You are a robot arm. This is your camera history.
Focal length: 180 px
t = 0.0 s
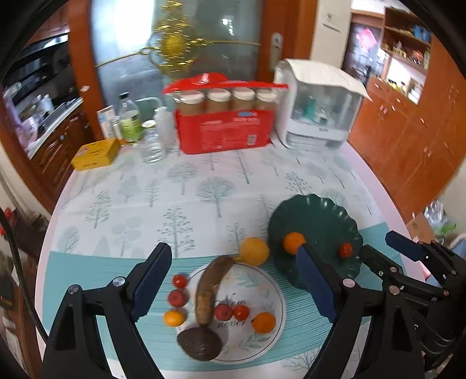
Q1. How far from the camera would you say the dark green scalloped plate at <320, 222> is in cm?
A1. 38.8

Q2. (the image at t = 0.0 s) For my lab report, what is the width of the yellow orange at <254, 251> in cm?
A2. 5.4

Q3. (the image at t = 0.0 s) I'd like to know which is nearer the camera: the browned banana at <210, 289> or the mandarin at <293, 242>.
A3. browned banana

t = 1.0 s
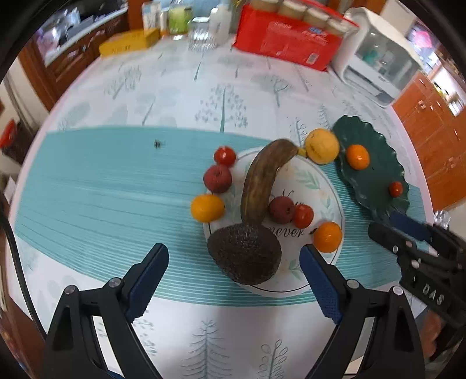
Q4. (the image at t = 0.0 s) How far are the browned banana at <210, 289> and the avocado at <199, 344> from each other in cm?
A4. 9.9

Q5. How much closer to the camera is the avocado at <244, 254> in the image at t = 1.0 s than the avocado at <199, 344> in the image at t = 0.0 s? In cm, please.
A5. 4.7

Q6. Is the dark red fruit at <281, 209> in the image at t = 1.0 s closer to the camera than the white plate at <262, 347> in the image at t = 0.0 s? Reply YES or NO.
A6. YES

